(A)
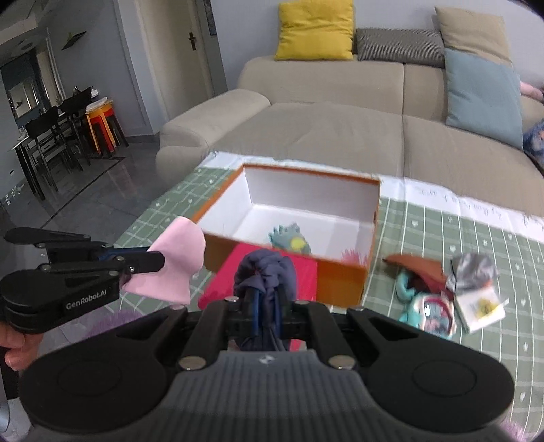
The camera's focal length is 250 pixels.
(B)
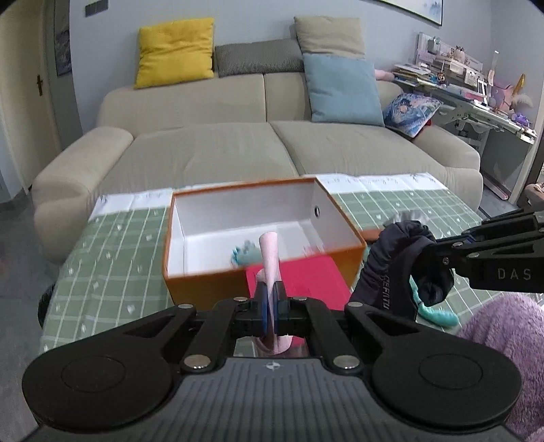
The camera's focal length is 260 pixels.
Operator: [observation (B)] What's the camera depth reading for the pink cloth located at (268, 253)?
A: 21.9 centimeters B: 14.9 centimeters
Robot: B
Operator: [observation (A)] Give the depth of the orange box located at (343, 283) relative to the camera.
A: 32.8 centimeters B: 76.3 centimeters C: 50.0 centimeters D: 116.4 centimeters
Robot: A
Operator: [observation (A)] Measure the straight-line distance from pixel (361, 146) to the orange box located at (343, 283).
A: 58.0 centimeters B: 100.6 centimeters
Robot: A
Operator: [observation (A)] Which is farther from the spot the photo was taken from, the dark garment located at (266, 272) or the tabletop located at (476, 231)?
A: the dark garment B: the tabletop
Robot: B
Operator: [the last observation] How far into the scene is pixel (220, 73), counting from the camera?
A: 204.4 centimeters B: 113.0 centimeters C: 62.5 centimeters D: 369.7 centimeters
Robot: B
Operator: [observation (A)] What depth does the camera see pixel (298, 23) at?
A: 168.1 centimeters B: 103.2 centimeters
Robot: B
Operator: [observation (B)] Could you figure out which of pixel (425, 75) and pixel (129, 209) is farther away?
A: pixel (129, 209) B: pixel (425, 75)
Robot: B
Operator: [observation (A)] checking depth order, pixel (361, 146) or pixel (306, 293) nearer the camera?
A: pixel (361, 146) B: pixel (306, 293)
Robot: B
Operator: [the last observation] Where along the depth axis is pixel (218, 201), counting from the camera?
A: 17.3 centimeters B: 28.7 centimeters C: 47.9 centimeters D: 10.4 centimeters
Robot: C
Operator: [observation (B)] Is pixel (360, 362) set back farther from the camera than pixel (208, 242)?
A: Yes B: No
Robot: B
